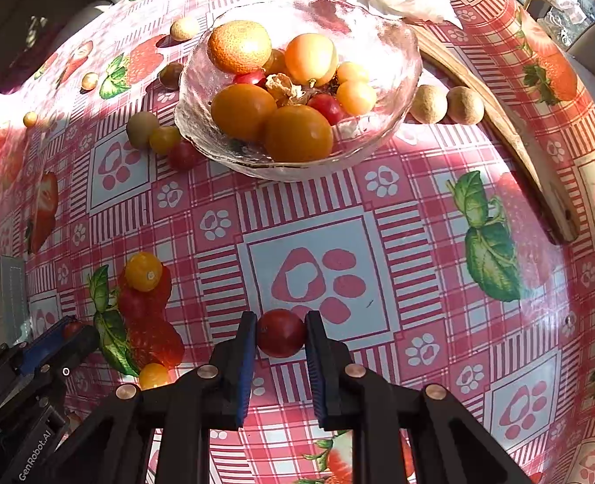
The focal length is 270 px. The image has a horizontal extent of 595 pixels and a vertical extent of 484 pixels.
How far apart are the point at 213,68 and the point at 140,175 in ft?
0.302

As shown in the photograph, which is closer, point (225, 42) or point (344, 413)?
point (344, 413)

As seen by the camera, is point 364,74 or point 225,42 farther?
point 364,74

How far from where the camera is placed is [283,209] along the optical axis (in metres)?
0.151

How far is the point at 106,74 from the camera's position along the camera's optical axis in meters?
0.204

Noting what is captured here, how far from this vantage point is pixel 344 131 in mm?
152

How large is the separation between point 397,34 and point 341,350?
162 millimetres

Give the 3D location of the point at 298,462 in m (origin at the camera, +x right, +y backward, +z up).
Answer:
(0.003, -0.126, -0.135)

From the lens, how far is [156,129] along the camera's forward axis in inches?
5.97

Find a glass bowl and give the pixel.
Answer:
[391, 128]

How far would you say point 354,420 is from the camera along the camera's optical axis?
61 mm

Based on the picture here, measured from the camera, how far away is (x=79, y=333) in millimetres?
120

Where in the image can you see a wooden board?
[506,128]

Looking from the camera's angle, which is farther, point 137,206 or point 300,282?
point 137,206

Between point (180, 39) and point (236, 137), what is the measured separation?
155mm

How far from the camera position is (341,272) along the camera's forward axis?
5.57 inches

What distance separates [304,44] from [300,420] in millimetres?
217

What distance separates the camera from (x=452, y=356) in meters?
0.125

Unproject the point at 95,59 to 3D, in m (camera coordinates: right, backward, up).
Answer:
(-0.255, -0.216, 0.244)
